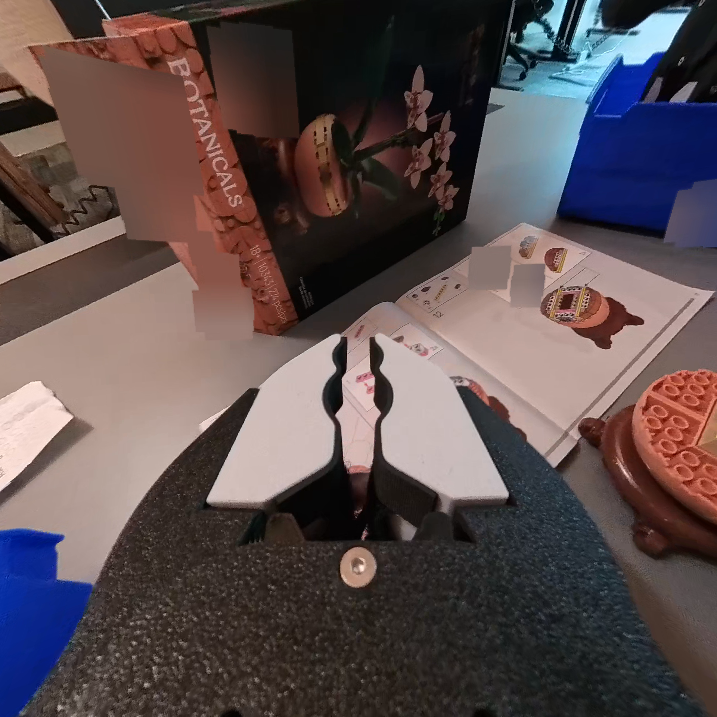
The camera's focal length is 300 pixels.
Prompt: If you measured from the camera, would the point at (409, 459) or the point at (516, 88) be closer?
(a) the point at (516, 88)
(b) the point at (409, 459)
Response: b

Prompt: How far from the camera would you say the point at (268, 368) is?
(a) 74.4 centimetres
(b) 25.2 centimetres
(c) 127.9 centimetres
(d) 43.3 centimetres
Response: b

Prompt: How far into the scene is the point at (28, 387), counting from the camera?
(a) 13.5 centimetres
(b) 95.4 centimetres
(c) 49.7 centimetres
(d) 25.9 centimetres
Response: d

Prompt: Is the point at (514, 399) nearer to the camera than the point at (314, 433), or the other way round?
(a) the point at (314, 433)
(b) the point at (514, 399)
Response: a

